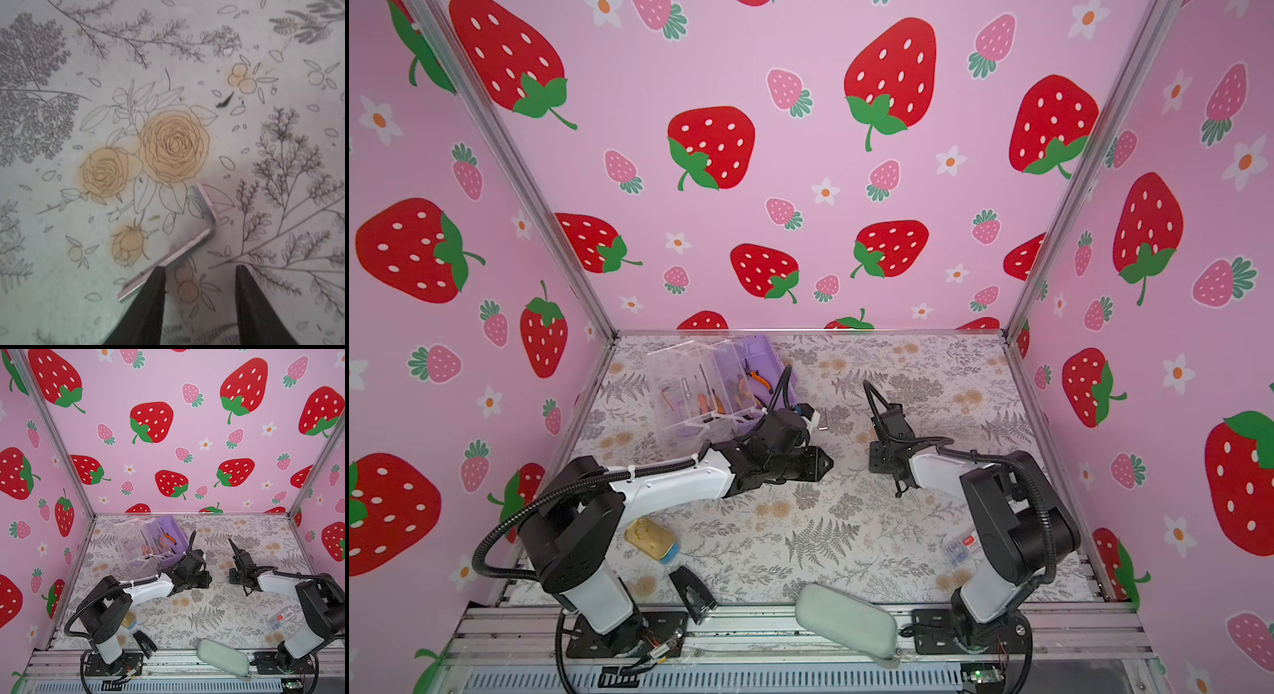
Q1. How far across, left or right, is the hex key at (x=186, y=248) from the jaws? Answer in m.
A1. 0.006 to the left

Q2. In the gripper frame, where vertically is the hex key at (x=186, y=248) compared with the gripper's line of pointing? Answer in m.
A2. 0.006 up

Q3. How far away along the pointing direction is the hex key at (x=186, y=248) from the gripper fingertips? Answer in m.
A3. 0.012

